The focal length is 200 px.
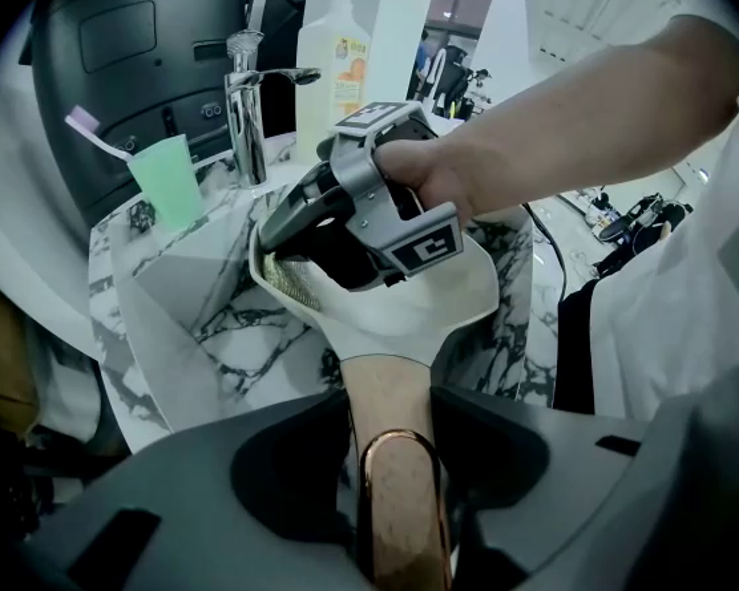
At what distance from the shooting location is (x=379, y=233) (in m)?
0.126

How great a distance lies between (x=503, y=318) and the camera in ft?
0.544

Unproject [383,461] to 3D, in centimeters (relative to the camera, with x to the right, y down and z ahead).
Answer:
(0.5, 6.7, 6.7)

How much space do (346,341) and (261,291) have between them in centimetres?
24.7

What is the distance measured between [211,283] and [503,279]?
387 millimetres

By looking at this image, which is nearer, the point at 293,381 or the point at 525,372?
the point at 525,372

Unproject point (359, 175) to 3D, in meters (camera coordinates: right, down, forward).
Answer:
(-0.008, -0.081, 0.125)

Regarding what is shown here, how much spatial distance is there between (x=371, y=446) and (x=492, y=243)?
0.349 metres

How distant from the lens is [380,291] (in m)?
0.313

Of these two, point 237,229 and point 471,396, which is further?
point 237,229

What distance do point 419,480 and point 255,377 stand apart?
9.27 inches

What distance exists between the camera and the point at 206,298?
0.799ft

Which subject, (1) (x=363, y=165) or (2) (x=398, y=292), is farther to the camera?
(2) (x=398, y=292)

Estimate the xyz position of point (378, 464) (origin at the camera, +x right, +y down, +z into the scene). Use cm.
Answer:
(0.3, 6.7, 6.6)

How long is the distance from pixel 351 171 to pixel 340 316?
0.193m

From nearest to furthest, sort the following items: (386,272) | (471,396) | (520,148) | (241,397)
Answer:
(471,396)
(520,148)
(386,272)
(241,397)

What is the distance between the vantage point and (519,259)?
204 millimetres

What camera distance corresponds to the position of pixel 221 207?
214 mm

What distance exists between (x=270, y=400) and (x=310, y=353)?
76 mm

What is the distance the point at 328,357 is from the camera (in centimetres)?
25.6

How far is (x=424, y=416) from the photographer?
0.294ft

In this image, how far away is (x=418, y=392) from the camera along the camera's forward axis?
10.0cm

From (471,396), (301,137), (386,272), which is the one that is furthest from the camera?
(301,137)
